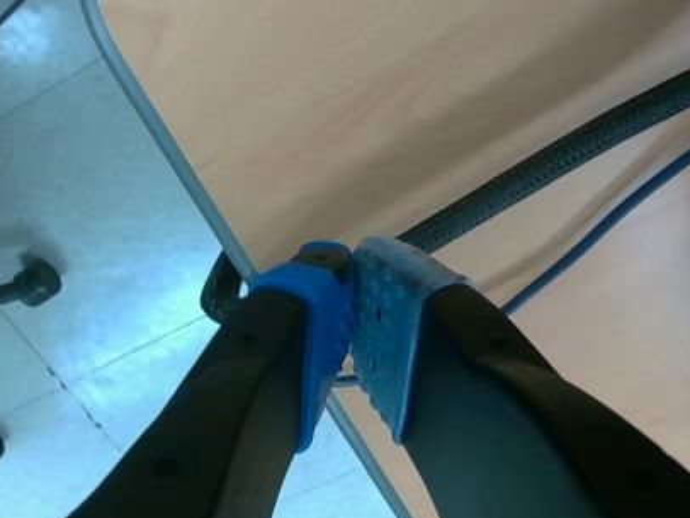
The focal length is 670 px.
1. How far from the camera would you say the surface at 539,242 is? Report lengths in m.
The depth at the surface at 539,242 is 0.303 meters.
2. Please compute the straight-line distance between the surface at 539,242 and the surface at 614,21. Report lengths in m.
As the crow flies, the surface at 539,242 to the surface at 614,21 is 0.095 meters.
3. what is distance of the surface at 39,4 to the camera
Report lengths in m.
The camera sees the surface at 39,4 at a depth of 0.900 meters.
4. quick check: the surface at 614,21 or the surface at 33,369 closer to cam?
Measured from the camera, the closer of the surface at 614,21 and the surface at 33,369 is the surface at 614,21.
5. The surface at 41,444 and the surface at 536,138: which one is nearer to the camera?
Of the surface at 41,444 and the surface at 536,138, nearest the camera position is the surface at 536,138.
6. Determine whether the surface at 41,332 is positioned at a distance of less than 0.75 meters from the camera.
no
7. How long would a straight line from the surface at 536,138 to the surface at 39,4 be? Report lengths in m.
Going straight from the surface at 536,138 to the surface at 39,4 covers 0.858 meters.
